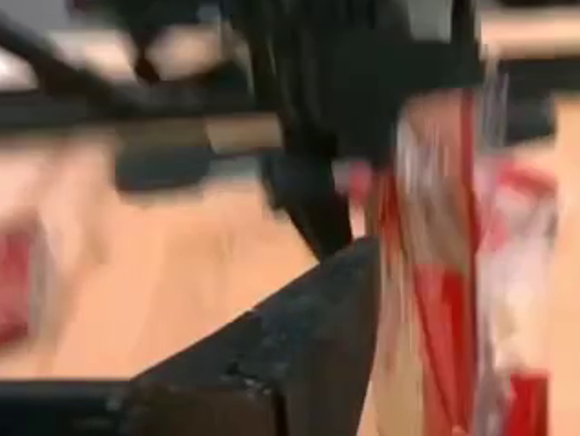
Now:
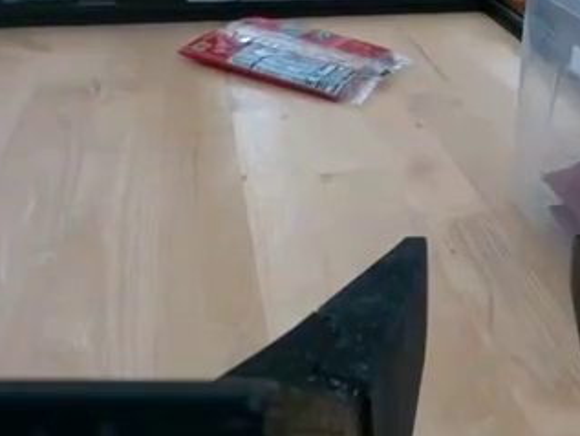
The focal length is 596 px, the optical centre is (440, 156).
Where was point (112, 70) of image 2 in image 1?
[247, 206]
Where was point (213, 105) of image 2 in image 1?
hidden
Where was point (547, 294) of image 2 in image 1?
out of view
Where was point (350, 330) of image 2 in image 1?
on the gripper
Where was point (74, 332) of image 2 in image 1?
out of view
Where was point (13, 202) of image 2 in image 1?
out of view
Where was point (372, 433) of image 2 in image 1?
on the gripper
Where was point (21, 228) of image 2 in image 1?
out of view
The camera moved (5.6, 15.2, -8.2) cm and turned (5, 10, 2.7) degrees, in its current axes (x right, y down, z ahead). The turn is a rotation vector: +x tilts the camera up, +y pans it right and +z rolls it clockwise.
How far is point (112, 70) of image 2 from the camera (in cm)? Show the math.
Same point in image 1: (247, 206)
Lens distortion: small
Without the rotation = (247, 206) rotated by (-5, -10, -2.7) degrees = (125, 277)
Shift in y = 277 - 70 = 207 px
Pixels from centre = 277 - 156 = 121 px
Depth = (focal length × move down - pixels from centre × move ahead) / shift = (596 × 15.2 - 121 × (-8.2)) / 207 = (9059.2 - (-992.2)) / 207 = 10051.4 / 207 = 48.6 cm
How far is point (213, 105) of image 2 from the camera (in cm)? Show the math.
Same point in image 1: hidden, so can't triangulate
Estimated depth ≈ 44.6 cm
